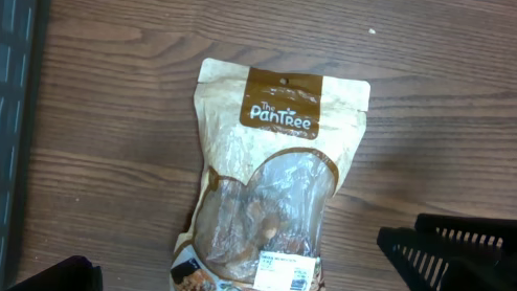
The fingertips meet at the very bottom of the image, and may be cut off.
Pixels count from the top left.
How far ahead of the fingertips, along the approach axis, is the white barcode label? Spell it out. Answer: six inches
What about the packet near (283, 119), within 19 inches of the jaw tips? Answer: yes
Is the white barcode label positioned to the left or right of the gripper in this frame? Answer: right
